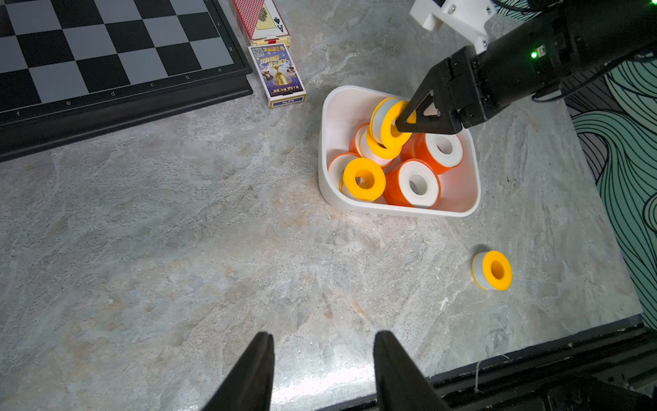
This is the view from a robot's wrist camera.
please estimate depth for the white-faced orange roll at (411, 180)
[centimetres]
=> 34.4 cm
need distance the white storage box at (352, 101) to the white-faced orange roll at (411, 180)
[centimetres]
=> 14.1 cm
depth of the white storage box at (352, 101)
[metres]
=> 0.343 m
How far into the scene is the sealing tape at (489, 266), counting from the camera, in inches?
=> 14.4 in
